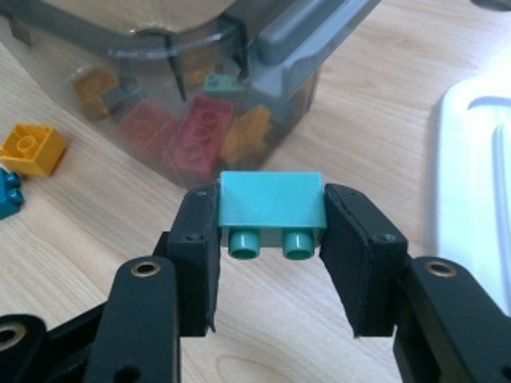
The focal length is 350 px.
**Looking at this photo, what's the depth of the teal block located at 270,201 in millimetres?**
96 millimetres

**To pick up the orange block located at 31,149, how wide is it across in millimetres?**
38 millimetres

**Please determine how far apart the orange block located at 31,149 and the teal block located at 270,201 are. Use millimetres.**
213 millimetres

